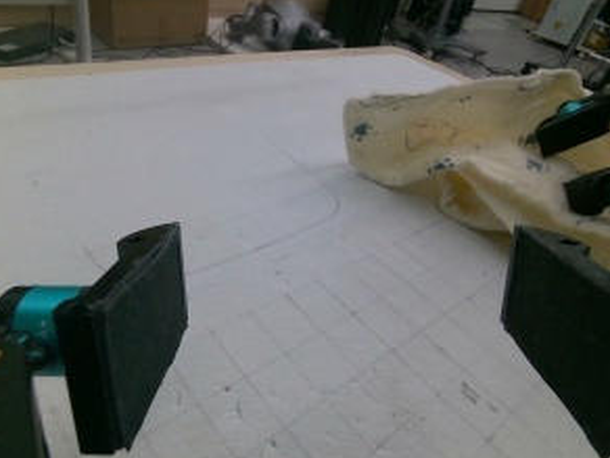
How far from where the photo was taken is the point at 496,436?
0.17m

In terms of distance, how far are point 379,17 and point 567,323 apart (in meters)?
1.45

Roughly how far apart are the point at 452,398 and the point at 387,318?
0.04m

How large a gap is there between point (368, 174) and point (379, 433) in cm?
17.9

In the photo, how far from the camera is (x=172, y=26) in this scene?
2.27 m

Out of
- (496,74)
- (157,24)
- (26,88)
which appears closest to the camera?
(26,88)

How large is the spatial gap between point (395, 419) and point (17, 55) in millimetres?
2203

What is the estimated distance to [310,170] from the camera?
29.7 cm

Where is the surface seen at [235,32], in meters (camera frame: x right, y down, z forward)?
(-0.384, -1.079, 2.482)

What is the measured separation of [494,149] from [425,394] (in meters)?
0.16

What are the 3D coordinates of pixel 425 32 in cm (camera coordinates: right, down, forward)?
(89.4, -146.4, 337.6)

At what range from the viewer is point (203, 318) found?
184 mm

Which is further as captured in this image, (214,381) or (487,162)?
(487,162)

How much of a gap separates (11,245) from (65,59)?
1.98m

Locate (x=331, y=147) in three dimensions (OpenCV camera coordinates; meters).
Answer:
(0.019, -0.059, 0.329)

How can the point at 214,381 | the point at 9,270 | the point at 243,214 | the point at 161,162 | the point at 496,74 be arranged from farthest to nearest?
the point at 496,74, the point at 161,162, the point at 243,214, the point at 9,270, the point at 214,381

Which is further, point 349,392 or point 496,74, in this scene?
point 496,74

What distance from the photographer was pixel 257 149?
0.30 meters

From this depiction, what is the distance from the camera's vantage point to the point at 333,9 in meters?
2.97

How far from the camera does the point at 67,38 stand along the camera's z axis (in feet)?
6.55

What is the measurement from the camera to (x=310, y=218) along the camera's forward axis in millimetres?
255

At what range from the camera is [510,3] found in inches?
190.33

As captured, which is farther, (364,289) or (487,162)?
(487,162)
